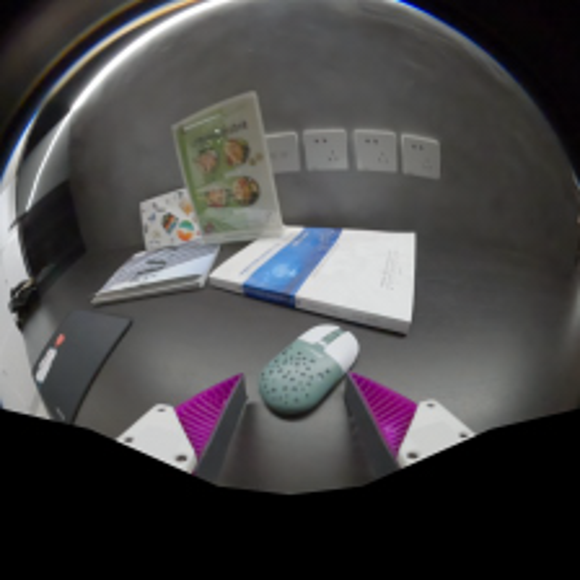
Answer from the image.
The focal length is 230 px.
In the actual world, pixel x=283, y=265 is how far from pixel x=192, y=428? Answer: About 11.2 in.
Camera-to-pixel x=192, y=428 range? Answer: About 3.4 in.
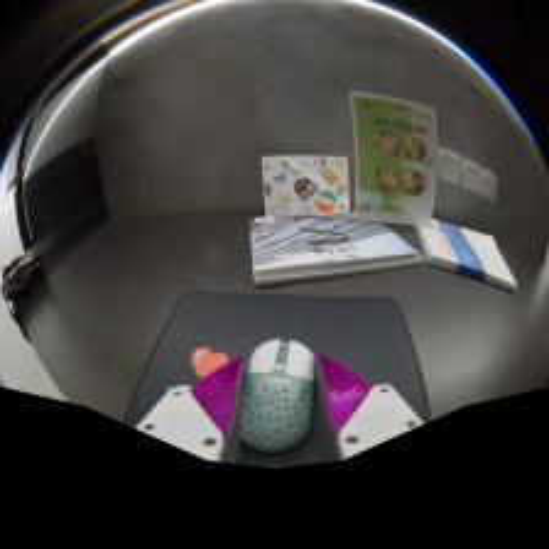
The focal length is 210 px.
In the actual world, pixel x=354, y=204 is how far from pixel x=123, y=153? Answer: About 30.2 in.
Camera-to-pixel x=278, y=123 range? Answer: About 17.0 in.
